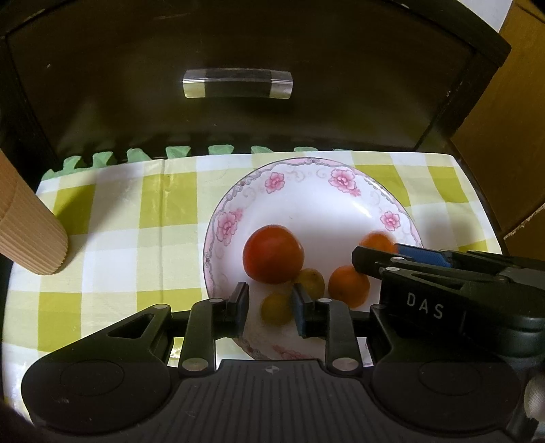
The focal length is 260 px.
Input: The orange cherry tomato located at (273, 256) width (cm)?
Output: around 4.2 centimeters
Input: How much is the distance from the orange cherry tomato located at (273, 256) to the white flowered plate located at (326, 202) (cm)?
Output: around 9.0 centimeters
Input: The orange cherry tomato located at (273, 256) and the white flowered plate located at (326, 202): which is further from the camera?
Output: the white flowered plate
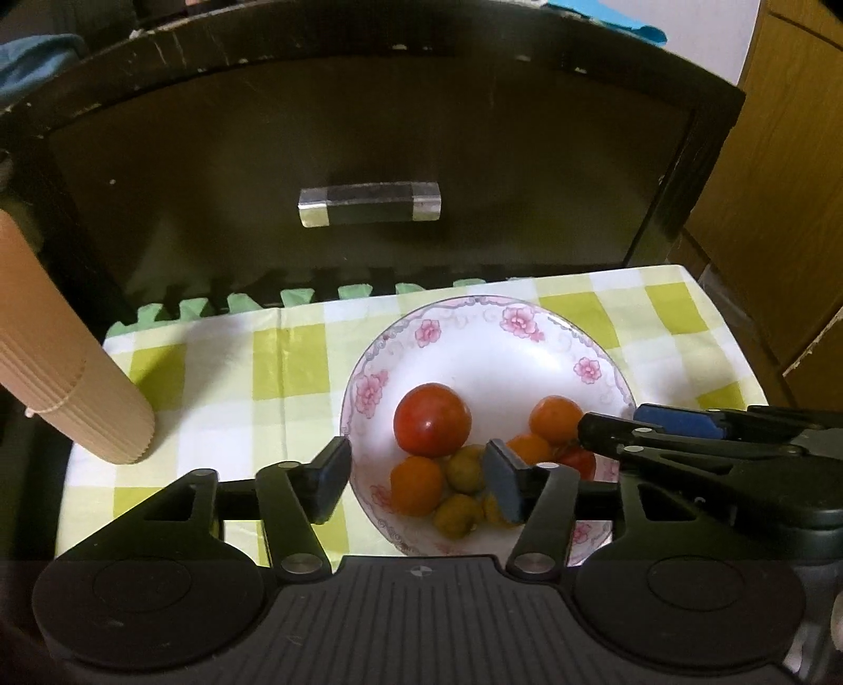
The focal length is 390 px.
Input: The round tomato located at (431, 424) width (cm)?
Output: around 4.2 centimeters
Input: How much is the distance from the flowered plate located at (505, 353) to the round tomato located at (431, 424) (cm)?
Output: around 9.1 centimeters
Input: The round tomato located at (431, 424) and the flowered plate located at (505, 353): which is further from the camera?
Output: the flowered plate
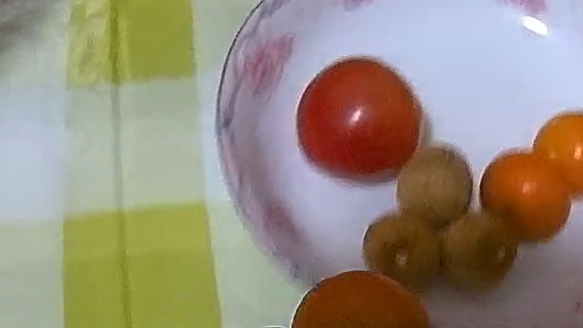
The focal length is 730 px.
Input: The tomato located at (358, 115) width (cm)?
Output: around 4.2 centimeters
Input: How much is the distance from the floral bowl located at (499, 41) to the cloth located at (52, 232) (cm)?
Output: around 19.6 centimeters
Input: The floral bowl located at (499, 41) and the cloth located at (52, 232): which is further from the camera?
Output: the floral bowl
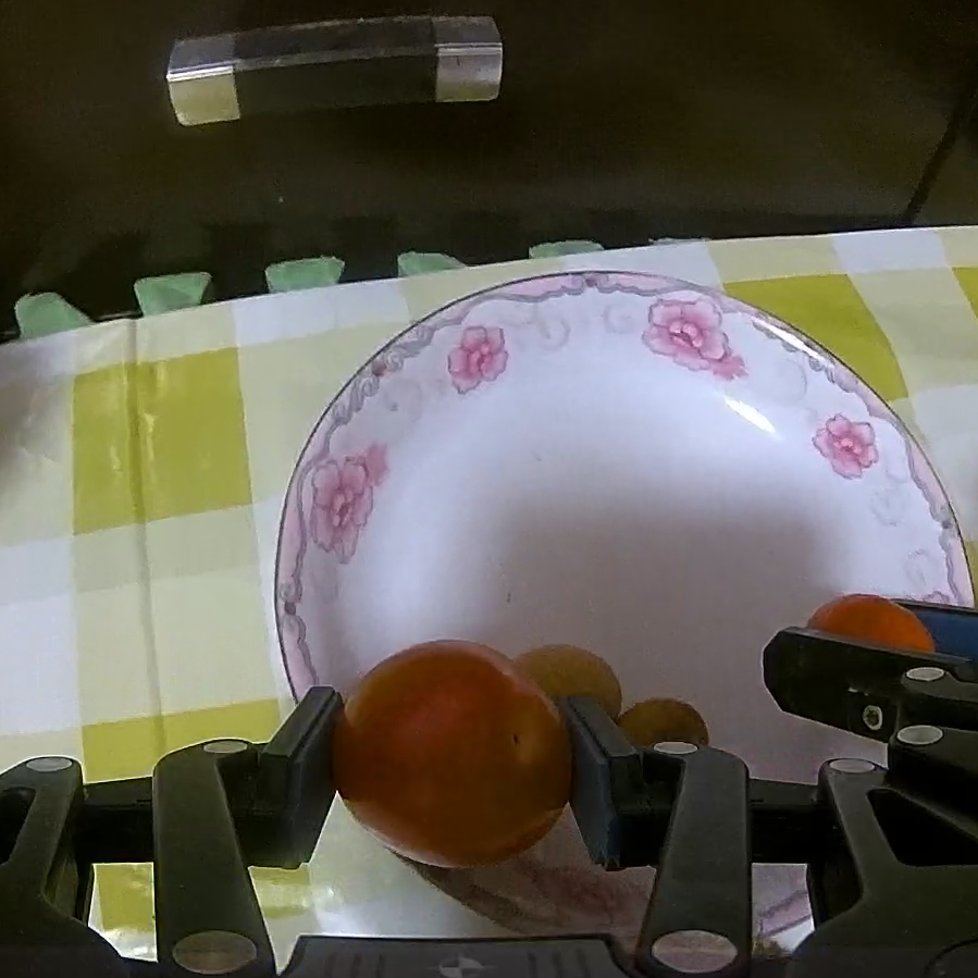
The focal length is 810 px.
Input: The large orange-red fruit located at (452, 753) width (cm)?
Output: around 3.9 centimeters
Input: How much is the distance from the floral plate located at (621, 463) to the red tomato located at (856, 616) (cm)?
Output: around 8.8 centimeters
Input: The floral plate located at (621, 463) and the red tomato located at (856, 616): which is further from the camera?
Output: the floral plate
